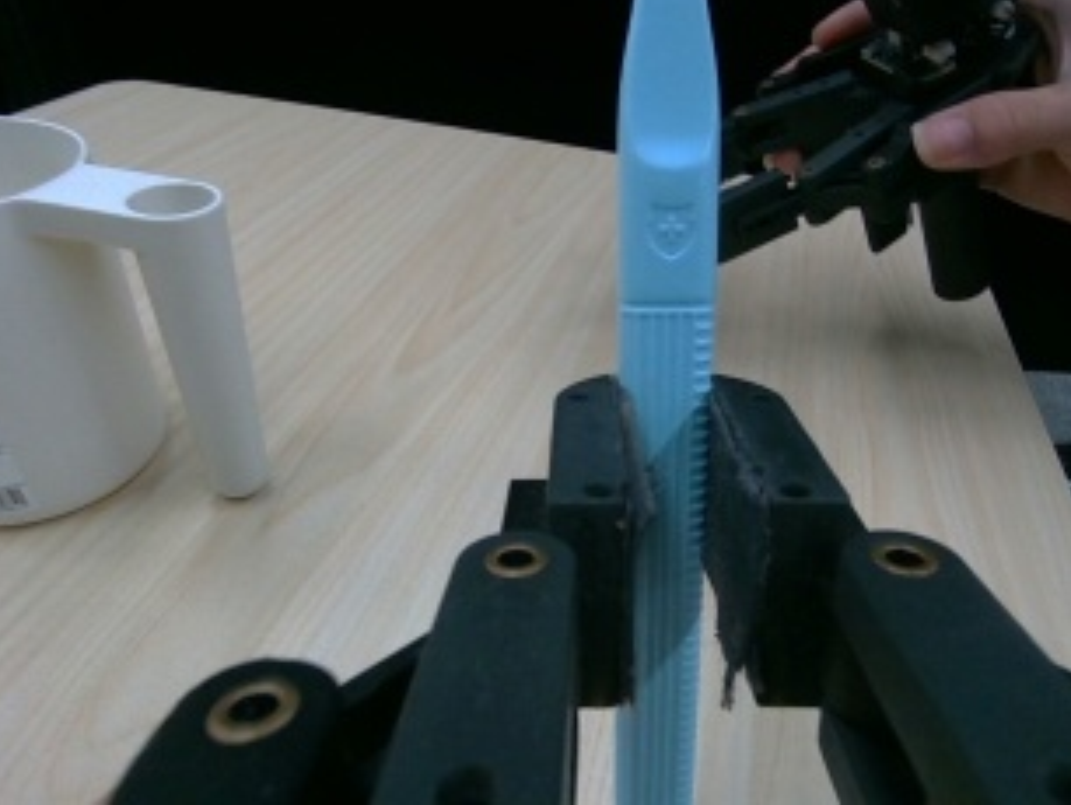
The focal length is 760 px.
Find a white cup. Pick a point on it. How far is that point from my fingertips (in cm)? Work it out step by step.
Where the fingertips would meet: pixel (666, 435), depth ≈ 11.4 cm
White cup: pixel (12, 397), depth ≈ 19.8 cm
Forward = object depth - fingertip depth = 19.8 - 11.4 = 8.4 cm
Right of the fingertips ≈ -16.5 cm
Down from the fingertips ≈ -0.4 cm
Distance = √(forward² + right² + down²) = √(8.4² + (-16.5)² + (-0.4)²) = 18.5 cm
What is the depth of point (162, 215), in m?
0.192
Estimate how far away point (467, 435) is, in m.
0.274
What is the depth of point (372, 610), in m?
0.212
